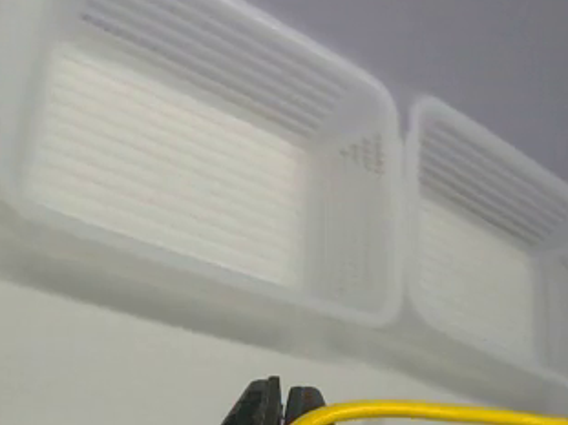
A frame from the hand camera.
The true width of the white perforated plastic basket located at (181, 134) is 34.3 centimetres.
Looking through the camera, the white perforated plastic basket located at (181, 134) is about 65.8 centimetres away.
